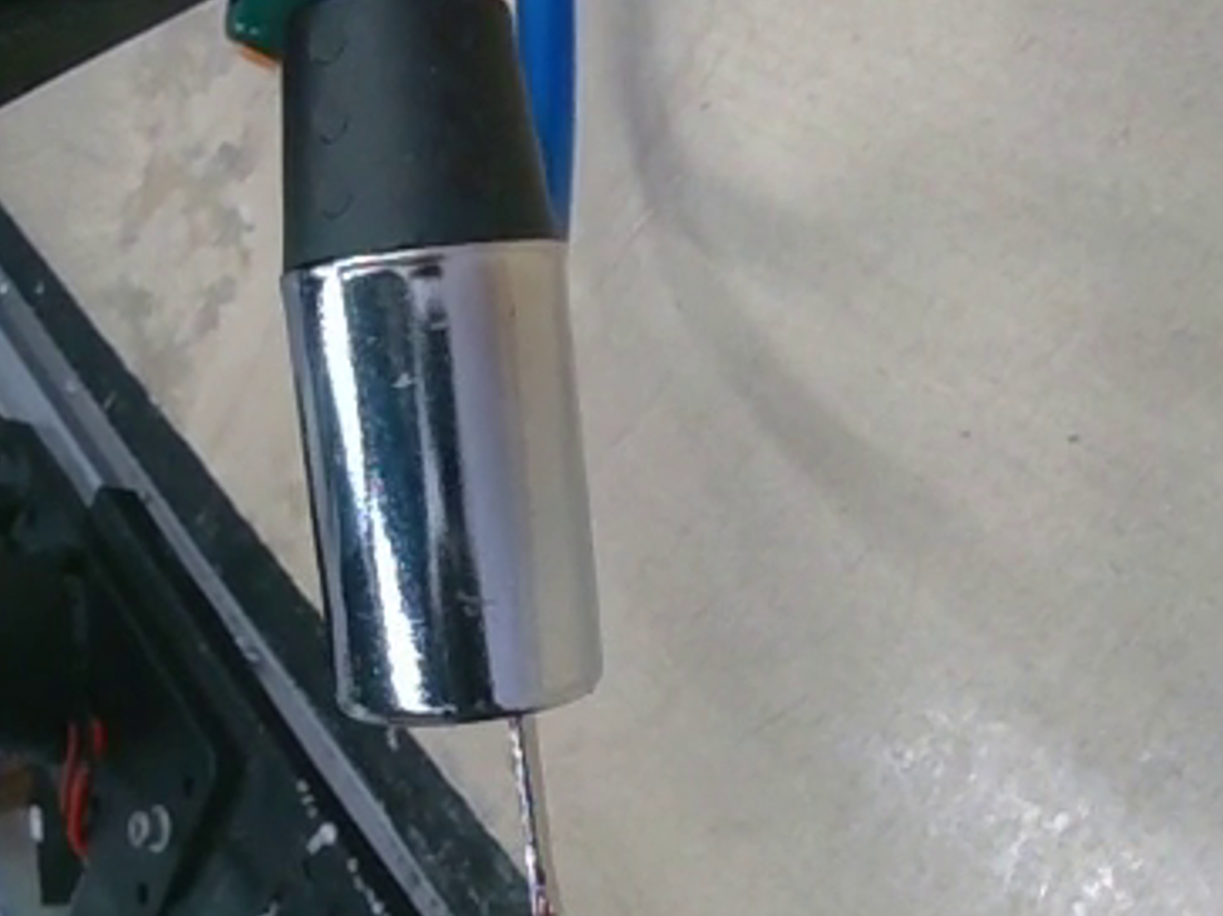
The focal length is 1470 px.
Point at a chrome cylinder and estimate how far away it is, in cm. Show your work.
Pixel: (429, 324)
Edge pixels: (422, 249), (467, 718)
Span in pixels = √((467 - 422)² + (718 - 249)²) = 471 px
True span ≈ 3.8 cm
Distance from the camera = focal length × true span / span in pixels = 1470 × 3.8 / 471 = 11.9 cm
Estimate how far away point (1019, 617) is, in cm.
23.9
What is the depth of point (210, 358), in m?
0.434
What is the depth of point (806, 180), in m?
0.274
